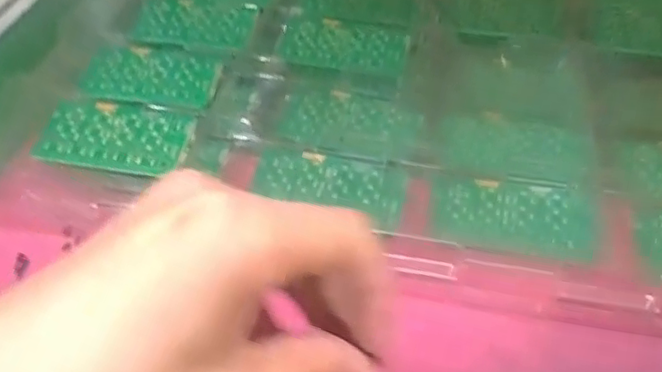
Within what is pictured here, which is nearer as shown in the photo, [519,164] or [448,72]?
[519,164]

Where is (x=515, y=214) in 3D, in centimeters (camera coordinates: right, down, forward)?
(10.8, 1.7, 36.9)

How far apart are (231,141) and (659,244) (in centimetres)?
26.1

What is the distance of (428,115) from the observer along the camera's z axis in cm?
42.7

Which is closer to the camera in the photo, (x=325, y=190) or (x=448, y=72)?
(x=325, y=190)

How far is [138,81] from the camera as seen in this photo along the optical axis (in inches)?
16.85

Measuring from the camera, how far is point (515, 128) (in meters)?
0.422

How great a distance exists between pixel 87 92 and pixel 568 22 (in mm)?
365

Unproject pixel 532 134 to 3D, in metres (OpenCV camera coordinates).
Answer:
(0.134, -0.034, 0.417)

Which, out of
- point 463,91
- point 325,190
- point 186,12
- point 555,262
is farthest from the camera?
point 186,12

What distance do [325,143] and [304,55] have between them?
0.294ft

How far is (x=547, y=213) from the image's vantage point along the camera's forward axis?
14.47 inches

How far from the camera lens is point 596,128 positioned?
41.9 centimetres

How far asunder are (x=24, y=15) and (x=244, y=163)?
0.275 m

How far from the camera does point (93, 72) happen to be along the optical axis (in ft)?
1.401

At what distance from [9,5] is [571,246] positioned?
1.627ft

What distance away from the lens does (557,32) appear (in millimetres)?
489

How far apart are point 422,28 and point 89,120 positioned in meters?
0.250

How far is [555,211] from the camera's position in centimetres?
36.8

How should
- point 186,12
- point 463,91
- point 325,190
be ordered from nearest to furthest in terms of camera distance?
point 325,190 → point 463,91 → point 186,12

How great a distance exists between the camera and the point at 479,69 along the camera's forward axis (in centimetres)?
45.6

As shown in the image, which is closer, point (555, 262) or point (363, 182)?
point (555, 262)

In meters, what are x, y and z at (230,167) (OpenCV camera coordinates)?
(-0.063, -0.012, 0.392)
